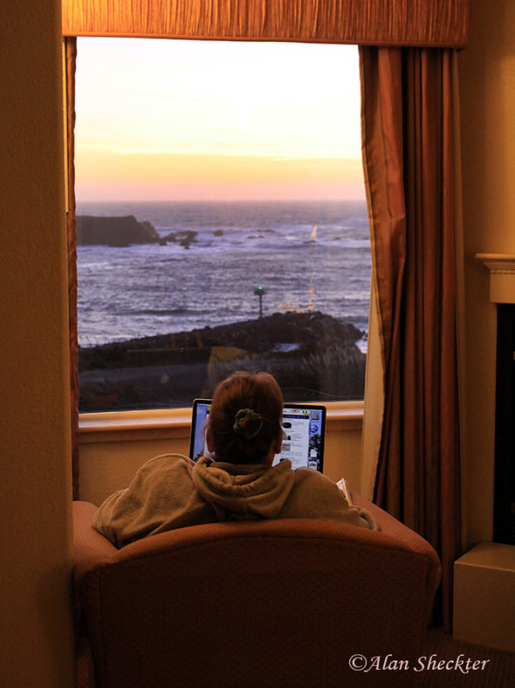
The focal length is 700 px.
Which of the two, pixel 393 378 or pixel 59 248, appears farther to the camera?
pixel 393 378

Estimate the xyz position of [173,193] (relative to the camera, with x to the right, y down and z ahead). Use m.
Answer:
(-0.39, -0.69, 3.19)

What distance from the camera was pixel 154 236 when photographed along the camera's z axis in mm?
3186

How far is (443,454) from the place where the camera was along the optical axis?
2.90 meters

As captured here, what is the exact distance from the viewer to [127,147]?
312 cm

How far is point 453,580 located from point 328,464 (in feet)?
2.31

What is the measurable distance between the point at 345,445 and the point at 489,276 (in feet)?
3.18

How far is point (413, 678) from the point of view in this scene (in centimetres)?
148

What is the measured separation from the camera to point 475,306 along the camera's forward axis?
9.86 feet

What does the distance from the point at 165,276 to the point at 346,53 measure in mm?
1297

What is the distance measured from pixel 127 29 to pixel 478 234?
164 centimetres

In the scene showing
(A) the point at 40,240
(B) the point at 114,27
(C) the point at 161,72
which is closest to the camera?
(A) the point at 40,240

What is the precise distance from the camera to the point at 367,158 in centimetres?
286

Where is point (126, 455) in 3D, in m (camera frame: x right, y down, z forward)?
(-0.56, 0.48, 2.99)

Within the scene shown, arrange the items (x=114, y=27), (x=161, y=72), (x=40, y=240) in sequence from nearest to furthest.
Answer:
1. (x=40, y=240)
2. (x=114, y=27)
3. (x=161, y=72)

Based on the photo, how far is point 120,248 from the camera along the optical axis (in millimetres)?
3154

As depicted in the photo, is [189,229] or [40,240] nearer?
[40,240]

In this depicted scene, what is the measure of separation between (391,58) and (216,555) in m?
2.16

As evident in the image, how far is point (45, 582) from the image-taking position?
1.38m

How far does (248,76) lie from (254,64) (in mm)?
59

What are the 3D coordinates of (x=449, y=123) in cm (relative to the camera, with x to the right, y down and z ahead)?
(77, -89, 281)

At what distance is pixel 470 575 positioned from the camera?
110 inches
